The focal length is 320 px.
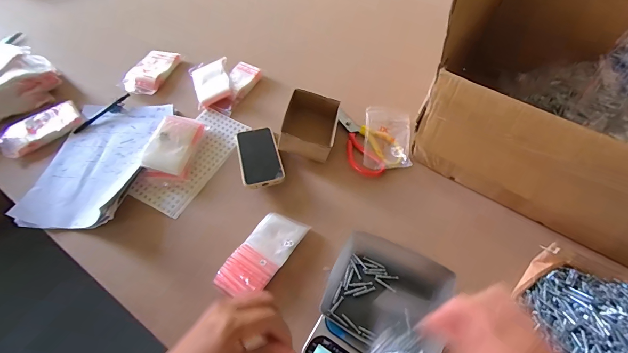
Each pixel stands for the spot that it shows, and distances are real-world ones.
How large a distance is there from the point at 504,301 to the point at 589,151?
0.993ft

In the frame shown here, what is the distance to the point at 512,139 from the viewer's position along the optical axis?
1.527ft

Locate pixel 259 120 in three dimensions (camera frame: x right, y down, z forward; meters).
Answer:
(-0.136, -0.142, 0.815)

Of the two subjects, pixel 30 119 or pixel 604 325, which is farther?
pixel 30 119

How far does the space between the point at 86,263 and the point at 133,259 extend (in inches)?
2.84

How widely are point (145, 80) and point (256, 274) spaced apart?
1.764ft

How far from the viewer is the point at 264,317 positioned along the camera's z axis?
1.023ft

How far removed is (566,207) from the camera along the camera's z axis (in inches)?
19.78

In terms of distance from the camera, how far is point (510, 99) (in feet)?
1.446

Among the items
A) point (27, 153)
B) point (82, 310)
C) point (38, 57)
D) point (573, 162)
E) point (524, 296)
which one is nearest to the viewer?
point (573, 162)

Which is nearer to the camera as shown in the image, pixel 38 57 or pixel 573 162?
pixel 573 162

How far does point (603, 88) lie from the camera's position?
59.4 centimetres

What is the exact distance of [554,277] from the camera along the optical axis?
1.658 ft

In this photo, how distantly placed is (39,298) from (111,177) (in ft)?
2.634

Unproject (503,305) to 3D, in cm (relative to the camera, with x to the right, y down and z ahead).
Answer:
(14.2, 9.6, 24.2)

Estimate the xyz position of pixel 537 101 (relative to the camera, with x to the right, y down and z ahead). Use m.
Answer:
(0.436, -0.146, 0.633)

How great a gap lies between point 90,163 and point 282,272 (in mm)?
464

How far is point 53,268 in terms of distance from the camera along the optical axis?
105.9 cm

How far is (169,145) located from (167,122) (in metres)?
0.059

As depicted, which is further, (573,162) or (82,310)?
(82,310)

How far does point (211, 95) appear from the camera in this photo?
740 millimetres

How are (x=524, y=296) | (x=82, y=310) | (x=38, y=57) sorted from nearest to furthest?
(x=524, y=296), (x=38, y=57), (x=82, y=310)

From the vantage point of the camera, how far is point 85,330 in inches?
43.51
